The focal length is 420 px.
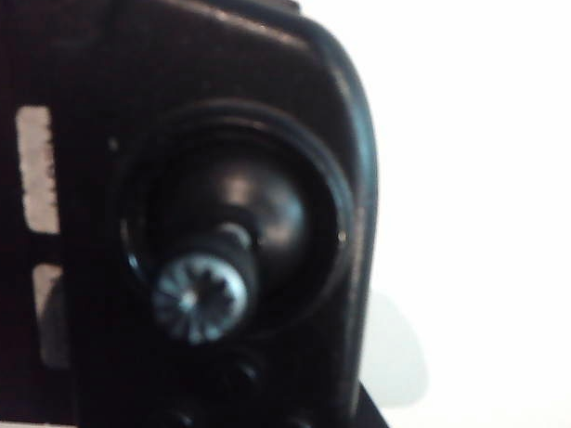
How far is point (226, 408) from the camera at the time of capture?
0.067m

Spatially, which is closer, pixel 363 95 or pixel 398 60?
pixel 363 95

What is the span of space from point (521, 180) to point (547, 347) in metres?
0.049

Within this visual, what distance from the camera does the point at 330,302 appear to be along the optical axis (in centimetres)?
6.2

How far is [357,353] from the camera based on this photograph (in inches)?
2.59

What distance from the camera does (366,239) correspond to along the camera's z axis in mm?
60

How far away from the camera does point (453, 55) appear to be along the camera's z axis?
88 millimetres

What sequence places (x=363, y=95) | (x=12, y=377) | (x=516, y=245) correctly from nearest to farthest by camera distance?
1. (x=363, y=95)
2. (x=12, y=377)
3. (x=516, y=245)

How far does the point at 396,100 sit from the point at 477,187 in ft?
0.092

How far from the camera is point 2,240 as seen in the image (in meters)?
0.071

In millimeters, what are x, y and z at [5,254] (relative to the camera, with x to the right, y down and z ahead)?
(-47, 7, 72)

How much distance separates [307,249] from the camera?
0.061m

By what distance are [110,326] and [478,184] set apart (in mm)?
82

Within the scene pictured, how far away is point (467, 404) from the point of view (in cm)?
12.0

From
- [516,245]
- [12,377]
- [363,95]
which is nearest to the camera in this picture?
[363,95]

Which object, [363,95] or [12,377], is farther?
[12,377]

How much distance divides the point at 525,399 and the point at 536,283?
0.037 meters

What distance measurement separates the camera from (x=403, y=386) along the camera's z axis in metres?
0.118

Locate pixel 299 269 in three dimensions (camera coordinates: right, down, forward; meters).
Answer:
(0.002, 0.008, 0.061)

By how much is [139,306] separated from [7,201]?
2.8 cm

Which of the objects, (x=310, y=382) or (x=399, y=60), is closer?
(x=310, y=382)

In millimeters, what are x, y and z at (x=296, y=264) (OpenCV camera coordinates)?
(2, 7, 61)

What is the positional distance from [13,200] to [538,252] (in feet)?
0.367
